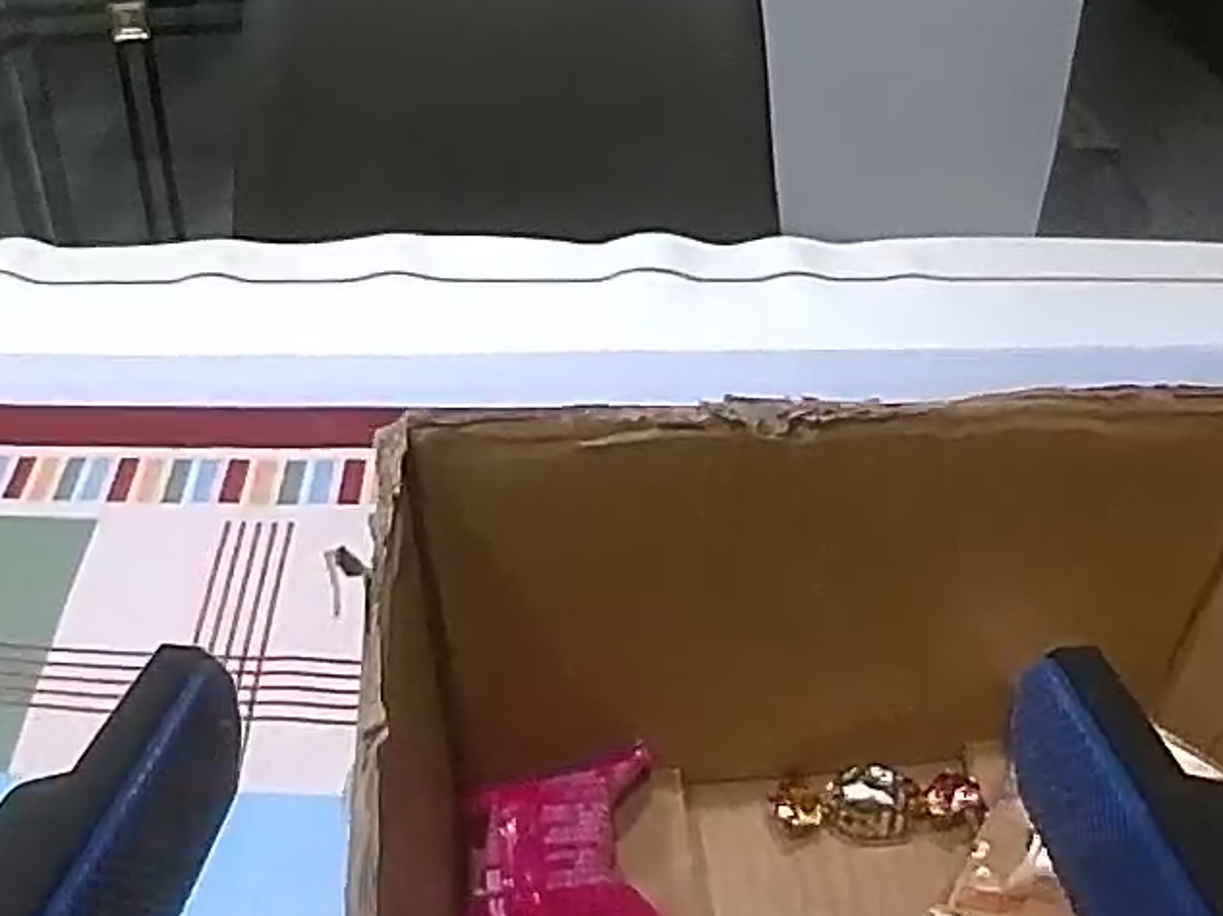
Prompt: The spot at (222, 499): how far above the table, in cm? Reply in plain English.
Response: It's 0.0 cm up.

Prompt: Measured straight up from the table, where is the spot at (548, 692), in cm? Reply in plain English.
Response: Its height is 5.8 cm.

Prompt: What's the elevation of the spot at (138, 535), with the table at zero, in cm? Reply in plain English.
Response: Its height is 0.0 cm.

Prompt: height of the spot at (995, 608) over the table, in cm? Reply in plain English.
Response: It's 8.2 cm up.

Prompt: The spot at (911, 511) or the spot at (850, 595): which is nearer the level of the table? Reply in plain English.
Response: The spot at (850, 595) is lower.

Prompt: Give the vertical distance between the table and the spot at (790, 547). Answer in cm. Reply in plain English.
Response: It's 11.0 cm up.

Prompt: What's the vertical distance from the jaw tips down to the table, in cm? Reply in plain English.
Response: I'd estimate 21.1 cm.

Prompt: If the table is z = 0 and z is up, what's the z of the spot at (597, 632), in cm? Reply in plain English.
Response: It's 8.3 cm up.

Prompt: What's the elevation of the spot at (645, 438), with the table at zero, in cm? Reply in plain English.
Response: It's 14.6 cm up.

